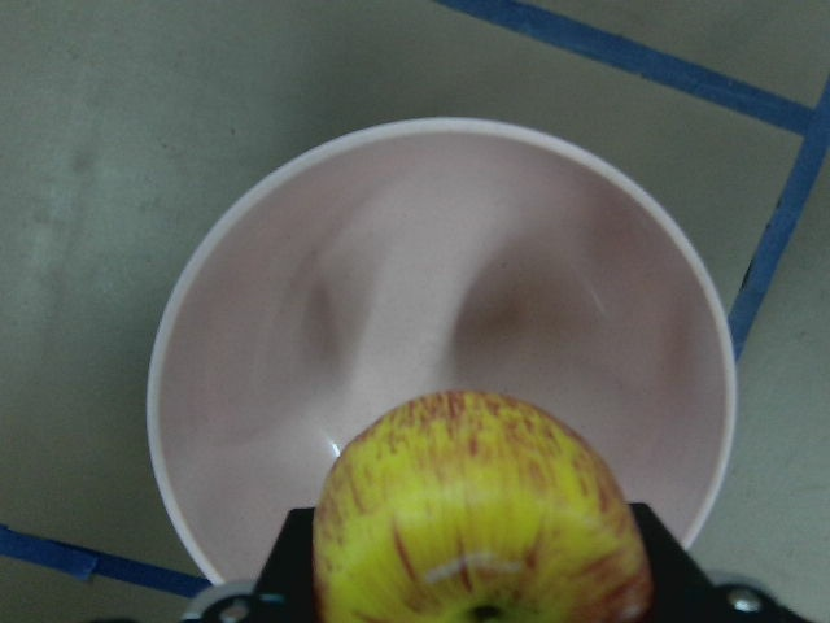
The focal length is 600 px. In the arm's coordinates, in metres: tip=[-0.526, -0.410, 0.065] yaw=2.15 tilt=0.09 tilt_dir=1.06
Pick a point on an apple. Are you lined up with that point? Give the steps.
Apple: pixel (468, 509)
Spot straight below the gripper: (444, 433)
Offset right in the image ≈ -0.003 m
Offset up in the image ≈ 0.026 m (measured parallel to the ground, though from here the point appears below the landing spot)
Image right, in the arm's axes = (cos(yaw), sin(yaw)) = (cos(2.15), sin(2.15)) = (-0.547, 0.837)
Image up, in the arm's axes = (-sin(yaw), cos(yaw)) = (-0.837, -0.547)
Move = offset right × image right + offset up × image up = -0.003 × (-0.547, 0.837) + 0.026 × (-0.837, -0.547) = (-0.020, -0.017) m
Goal = tip + move = (-0.526, -0.410) + (-0.020, -0.017) = (-0.546, -0.427) m
Distance to move = √((-0.020)² + (-0.017)²) = 0.026 m
Lined up (within 0.02 m)? 0.026 ≥ 0.02, so no
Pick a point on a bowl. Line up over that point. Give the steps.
Bowl: pixel (422, 256)
Spot straight below the gripper: (444, 433)
Offset right in the image ≈ -0.008 m
Offset up in the image ≈ 0.068 m
Image right, in the arm's axes = (cos(yaw), sin(yaw)) = (cos(2.15), sin(2.15)) = (-0.547, 0.837)
Image up, in the arm's axes = (-sin(yaw), cos(yaw)) = (-0.837, -0.547)
Move = offset right × image right + offset up × image up = -0.008 × (-0.547, 0.837) + 0.068 × (-0.837, -0.547) = (-0.053, -0.044) m
Goal = tip + move = (-0.526, -0.410) + (-0.053, -0.044) = (-0.579, -0.454) m
Distance to move = √((-0.053)² + (-0.044)²) = 0.069 m
Lined up to begin with (within 0.02 m)? 0.069 ≥ 0.02, so no
